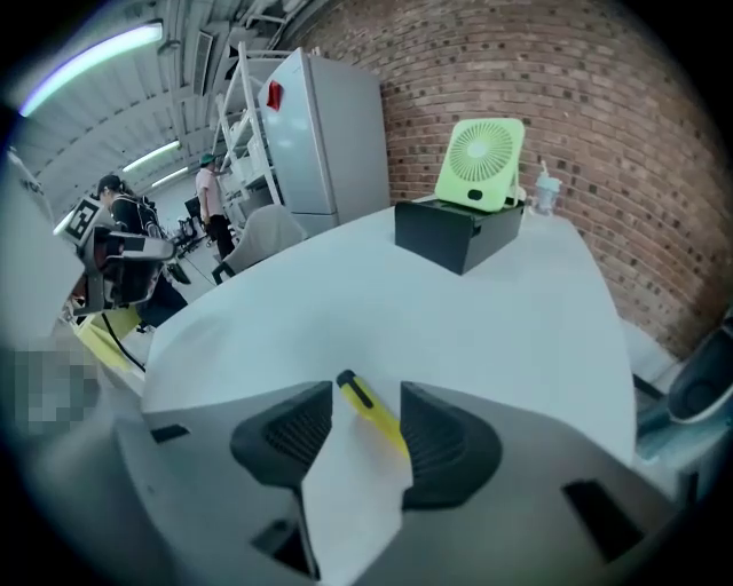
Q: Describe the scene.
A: A gripper reaches over a white table in a workshop-like room with a brick wall. A yellow and black tool lies between its jaws, and a green fan sits on a dark box farther back. Behind the table are a refrigerator, shelves and two people.
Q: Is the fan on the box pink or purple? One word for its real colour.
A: Green
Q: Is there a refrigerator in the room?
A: Yes, a refrigerator stands against the brick wall.
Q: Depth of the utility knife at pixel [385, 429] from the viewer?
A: 3.8 inches
